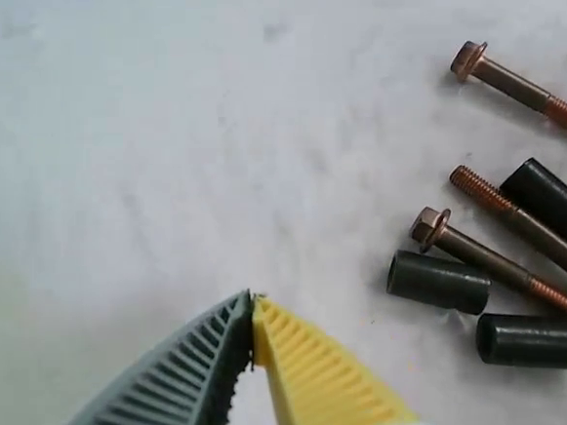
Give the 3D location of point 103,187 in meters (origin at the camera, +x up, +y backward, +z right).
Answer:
(0.012, -0.206, -0.084)

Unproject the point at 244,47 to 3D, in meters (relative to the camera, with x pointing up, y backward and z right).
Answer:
(0.089, -0.236, -0.021)

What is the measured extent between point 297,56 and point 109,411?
19.5 cm

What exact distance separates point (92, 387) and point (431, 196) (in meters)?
0.16

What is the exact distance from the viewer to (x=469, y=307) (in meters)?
0.16

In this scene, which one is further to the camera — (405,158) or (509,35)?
(509,35)

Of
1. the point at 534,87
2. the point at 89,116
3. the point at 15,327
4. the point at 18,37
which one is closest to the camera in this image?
the point at 15,327

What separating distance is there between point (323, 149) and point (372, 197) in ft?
0.11

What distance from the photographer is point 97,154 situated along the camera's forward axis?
0.21m

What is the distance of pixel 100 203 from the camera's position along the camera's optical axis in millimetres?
202

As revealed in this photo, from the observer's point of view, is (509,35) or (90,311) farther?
(509,35)

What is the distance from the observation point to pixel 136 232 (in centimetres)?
19.5

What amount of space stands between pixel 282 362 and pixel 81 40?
0.738 feet

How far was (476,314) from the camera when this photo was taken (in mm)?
163

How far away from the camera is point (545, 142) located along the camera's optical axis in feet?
0.66

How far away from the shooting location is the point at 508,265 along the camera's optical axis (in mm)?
168

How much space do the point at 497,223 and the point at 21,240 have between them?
8.15 inches

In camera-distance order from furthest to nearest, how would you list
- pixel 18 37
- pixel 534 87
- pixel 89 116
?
pixel 18 37
pixel 89 116
pixel 534 87

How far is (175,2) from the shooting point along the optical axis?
25.3 cm

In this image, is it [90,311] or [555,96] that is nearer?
[90,311]

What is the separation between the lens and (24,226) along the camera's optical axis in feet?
0.66

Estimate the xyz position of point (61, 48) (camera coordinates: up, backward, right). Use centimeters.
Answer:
(9.1, -24.4, -12.3)

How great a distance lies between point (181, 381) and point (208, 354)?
0.039 ft
